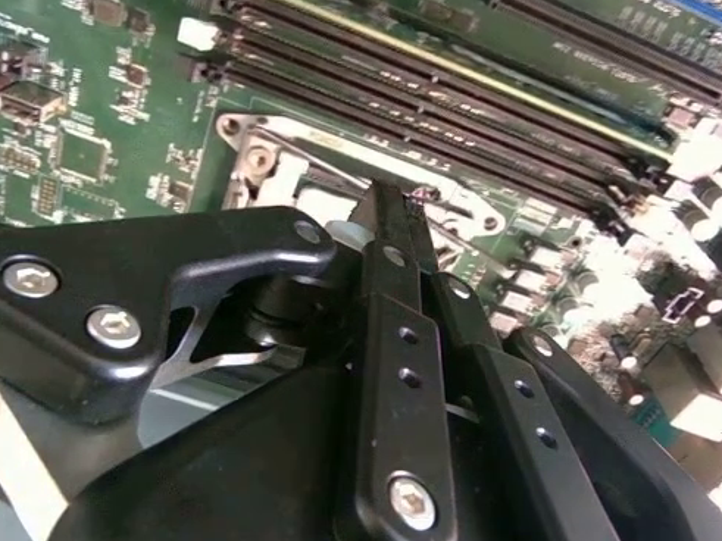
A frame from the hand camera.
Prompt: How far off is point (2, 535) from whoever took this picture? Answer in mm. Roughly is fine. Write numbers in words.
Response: one hundred seventy-eight millimetres

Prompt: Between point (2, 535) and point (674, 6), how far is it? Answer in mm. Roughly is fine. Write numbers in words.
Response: two hundred fifty-seven millimetres

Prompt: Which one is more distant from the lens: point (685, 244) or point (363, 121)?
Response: point (685, 244)

